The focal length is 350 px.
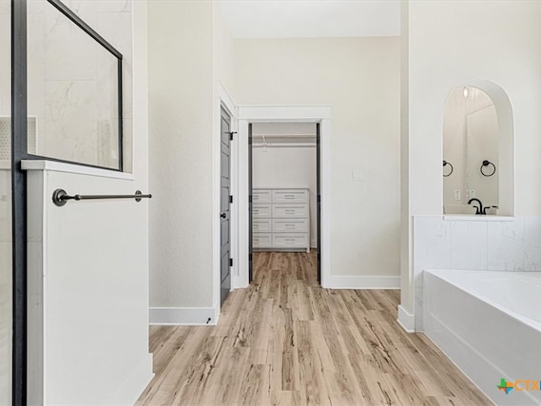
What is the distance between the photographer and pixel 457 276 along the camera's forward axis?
2.51m

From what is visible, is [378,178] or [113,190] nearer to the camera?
[113,190]

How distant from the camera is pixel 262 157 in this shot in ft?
23.9

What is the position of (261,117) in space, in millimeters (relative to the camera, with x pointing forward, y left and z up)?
(4048, 98, 1000)

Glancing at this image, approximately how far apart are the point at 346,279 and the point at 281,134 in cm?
373

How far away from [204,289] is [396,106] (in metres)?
2.93

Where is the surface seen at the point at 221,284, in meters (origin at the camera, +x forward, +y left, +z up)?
(3.34, 0.47, -0.79)

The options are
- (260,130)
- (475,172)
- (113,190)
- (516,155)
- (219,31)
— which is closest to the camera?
(113,190)

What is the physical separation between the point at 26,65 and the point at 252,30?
3.14 meters

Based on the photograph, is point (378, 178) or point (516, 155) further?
point (378, 178)

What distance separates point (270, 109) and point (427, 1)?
189 centimetres

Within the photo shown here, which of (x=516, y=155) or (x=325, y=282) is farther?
(x=325, y=282)

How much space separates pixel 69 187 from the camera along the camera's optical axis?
4.14 feet

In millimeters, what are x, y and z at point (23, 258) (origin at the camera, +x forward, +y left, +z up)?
(1138, 805, -180)

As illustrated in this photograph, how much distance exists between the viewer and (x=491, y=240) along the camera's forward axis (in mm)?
2674

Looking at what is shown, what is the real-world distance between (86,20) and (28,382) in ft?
5.34

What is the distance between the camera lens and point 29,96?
139 centimetres

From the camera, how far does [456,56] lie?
2.68 m

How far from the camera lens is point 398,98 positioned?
399 cm

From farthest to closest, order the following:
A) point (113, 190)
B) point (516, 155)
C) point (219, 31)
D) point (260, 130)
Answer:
point (260, 130) > point (219, 31) > point (516, 155) > point (113, 190)

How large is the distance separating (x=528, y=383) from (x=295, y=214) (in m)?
5.59

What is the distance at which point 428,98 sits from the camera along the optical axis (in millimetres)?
2695

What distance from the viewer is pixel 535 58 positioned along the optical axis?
2661 mm
